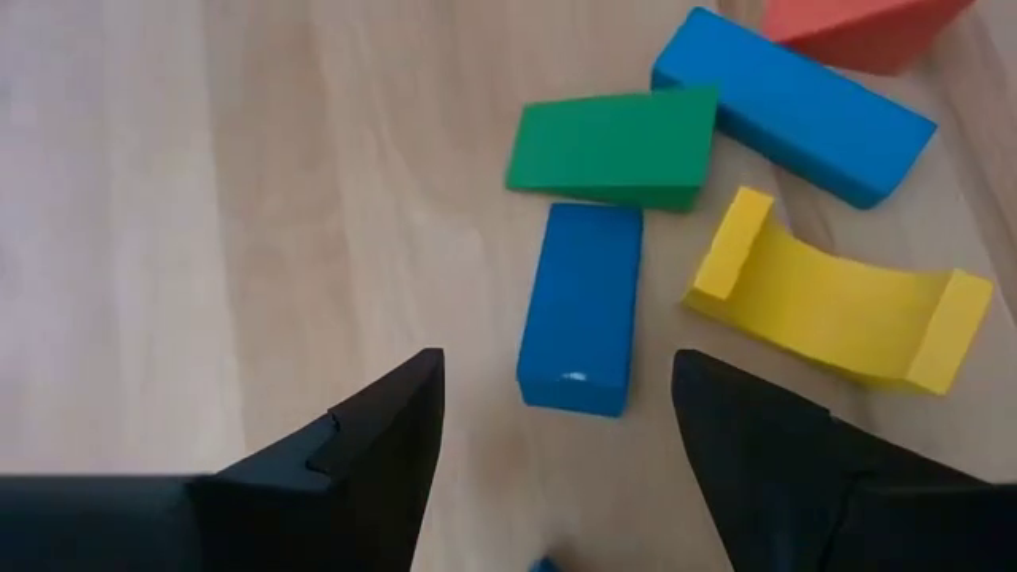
[request] Pulling the red block at pixel (870,37) to centre it in the picture: is the trailing edge its right or left side?
[reply] Right
[request] With x growing to the right, is centre_x minus the red block at pixel (870,37)'s x less than zero?
[reply] Yes
